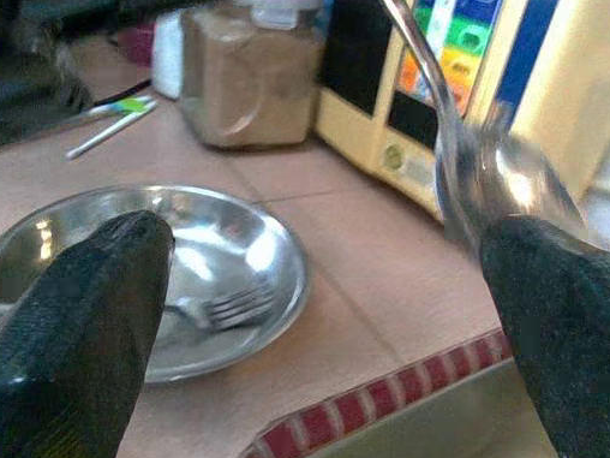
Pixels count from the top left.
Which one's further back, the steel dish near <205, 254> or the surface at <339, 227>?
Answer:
surface at <339, 227>
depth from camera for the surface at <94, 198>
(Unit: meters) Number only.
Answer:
0.284
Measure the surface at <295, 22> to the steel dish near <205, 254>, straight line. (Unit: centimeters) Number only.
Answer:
21.7
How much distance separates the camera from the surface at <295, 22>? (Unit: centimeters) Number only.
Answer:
39.3
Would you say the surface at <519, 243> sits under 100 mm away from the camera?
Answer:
Yep.
